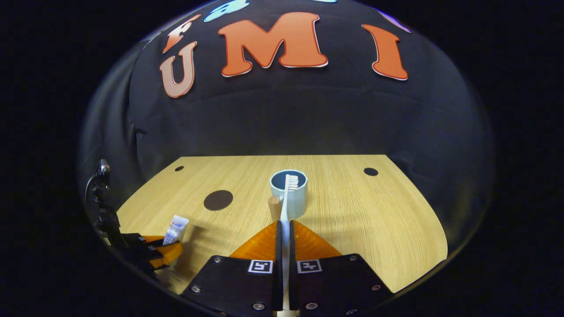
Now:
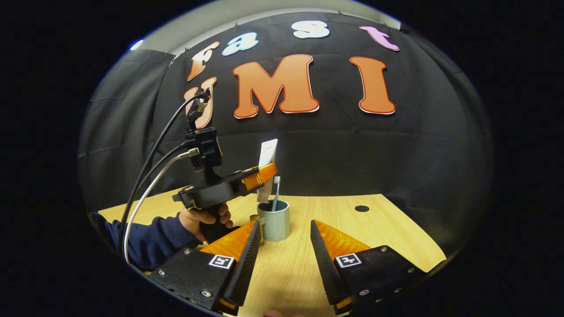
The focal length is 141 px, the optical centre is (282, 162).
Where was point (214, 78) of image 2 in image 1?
[194, 42]
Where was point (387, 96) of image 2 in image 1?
[401, 64]
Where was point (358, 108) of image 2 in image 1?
[370, 69]
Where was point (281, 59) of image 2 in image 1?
[279, 16]
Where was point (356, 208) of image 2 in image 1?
[365, 170]
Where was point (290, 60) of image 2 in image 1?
[291, 16]
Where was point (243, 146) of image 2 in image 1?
[236, 107]
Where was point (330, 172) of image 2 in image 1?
[338, 132]
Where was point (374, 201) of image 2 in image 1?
[381, 164]
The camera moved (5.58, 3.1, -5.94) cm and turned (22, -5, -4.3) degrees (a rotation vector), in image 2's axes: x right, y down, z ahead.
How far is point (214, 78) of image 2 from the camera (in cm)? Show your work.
Match in image 1: (194, 42)
Lens distortion: too large to triangulate
Estimated depth: about 52.6 cm
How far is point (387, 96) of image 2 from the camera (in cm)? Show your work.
Match in image 1: (401, 64)
Lens distortion: too large to triangulate
Estimated depth: about 35.9 cm
